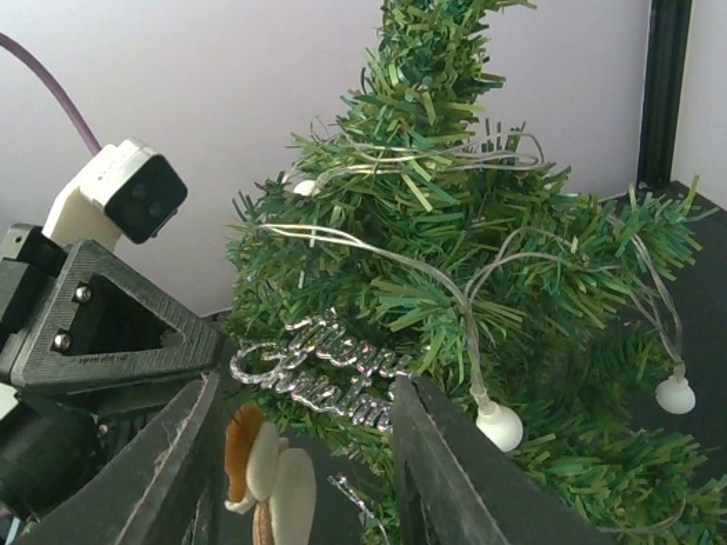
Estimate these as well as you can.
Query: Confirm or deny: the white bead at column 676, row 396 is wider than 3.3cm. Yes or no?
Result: no
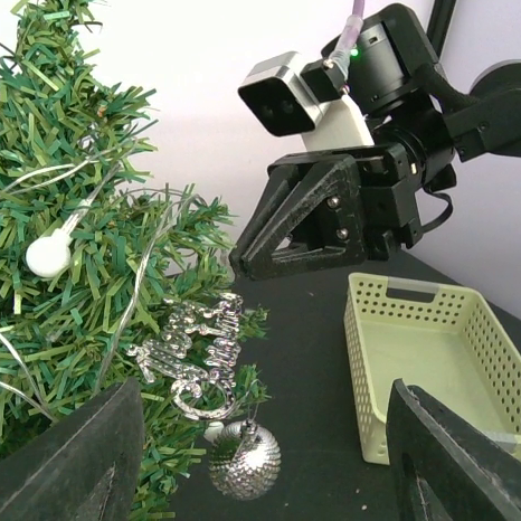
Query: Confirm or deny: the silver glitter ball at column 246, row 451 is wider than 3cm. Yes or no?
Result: yes
